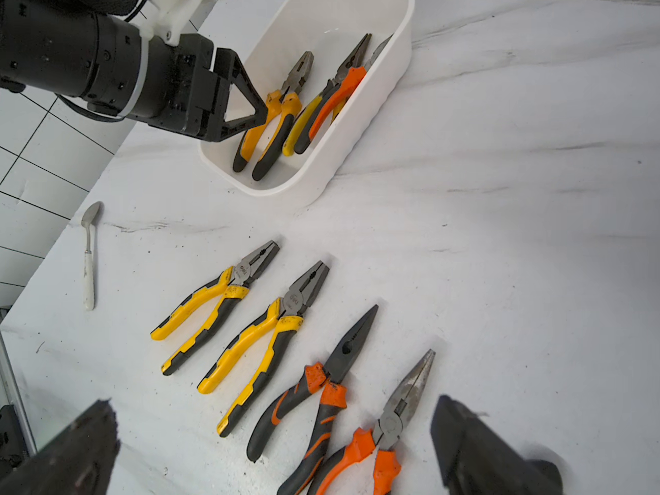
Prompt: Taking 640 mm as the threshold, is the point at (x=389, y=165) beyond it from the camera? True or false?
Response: false

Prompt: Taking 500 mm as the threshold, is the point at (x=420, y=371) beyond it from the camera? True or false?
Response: false

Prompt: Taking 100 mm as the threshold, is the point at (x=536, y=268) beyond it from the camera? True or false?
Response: true

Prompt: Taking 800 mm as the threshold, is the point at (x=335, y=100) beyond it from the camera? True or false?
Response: false

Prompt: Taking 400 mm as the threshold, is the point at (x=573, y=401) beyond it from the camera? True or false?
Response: false

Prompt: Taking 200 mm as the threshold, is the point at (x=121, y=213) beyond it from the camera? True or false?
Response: true

